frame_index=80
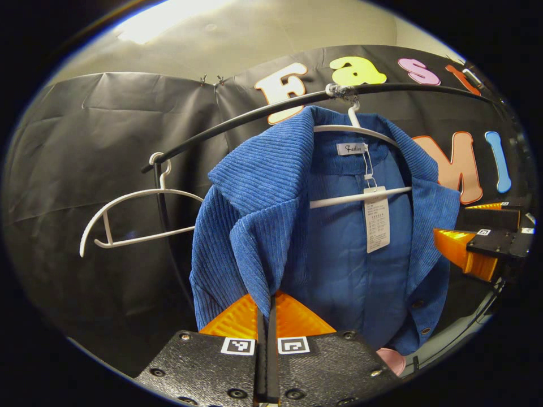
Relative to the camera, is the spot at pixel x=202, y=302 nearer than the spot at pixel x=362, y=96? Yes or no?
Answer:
Yes
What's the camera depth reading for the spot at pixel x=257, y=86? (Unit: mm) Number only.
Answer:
681
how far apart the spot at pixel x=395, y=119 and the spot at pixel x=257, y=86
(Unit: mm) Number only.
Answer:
618
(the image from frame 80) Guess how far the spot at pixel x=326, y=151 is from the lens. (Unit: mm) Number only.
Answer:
181
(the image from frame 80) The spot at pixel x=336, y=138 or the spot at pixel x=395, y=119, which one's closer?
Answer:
spot at pixel x=336, y=138
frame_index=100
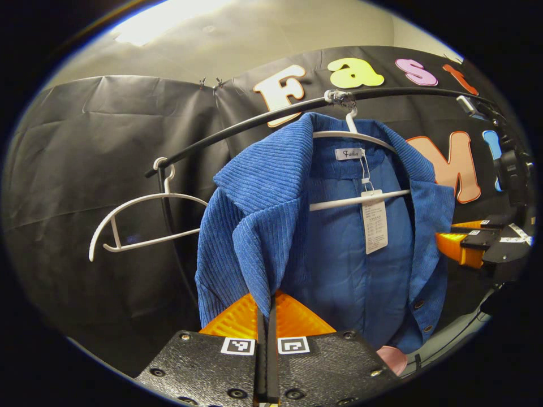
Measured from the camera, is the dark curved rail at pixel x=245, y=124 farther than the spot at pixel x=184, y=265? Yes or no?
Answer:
No
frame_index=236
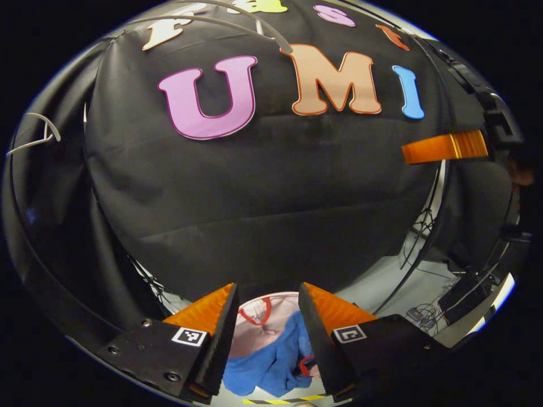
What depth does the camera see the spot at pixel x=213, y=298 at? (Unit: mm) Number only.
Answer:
110
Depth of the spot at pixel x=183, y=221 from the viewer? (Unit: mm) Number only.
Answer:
476
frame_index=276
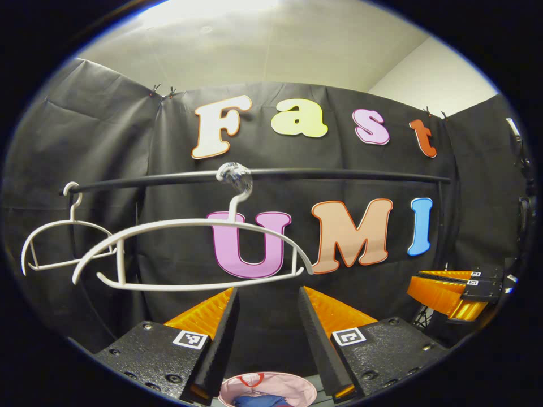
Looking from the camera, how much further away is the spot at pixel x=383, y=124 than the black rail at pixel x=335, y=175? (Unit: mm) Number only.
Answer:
426
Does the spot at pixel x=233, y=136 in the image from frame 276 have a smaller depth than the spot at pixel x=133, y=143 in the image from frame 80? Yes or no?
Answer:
No
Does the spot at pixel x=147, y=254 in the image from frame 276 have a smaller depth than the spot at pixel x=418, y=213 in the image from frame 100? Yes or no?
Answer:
No
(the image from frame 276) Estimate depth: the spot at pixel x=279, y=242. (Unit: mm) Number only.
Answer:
553
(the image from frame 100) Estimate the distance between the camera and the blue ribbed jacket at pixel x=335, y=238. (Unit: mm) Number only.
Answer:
193
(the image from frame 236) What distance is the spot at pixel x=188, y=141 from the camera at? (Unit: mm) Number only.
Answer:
398
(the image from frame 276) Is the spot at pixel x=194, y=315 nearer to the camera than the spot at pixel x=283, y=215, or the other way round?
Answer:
spot at pixel x=194, y=315
